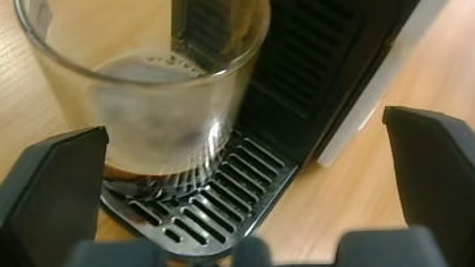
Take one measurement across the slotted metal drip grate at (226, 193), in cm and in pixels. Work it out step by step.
Actual size ≈ 7.6 cm
Opposite edges: (139, 233), (291, 165)
Size in pixels = √((291 - 139)² + (233 - 165)²) = 167 px
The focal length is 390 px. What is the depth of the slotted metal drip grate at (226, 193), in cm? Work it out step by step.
Depth = focal length · actual size / size in pixels = 390 · 7.6 / 167 = 17.7 cm
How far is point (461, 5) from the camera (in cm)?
33.1
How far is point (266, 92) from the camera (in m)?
0.169
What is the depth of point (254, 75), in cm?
16.6
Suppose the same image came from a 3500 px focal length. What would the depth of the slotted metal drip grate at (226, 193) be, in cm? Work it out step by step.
Depth = focal length · actual size / size in pixels = 3500 · 7.6 / 167 = 159.3 cm
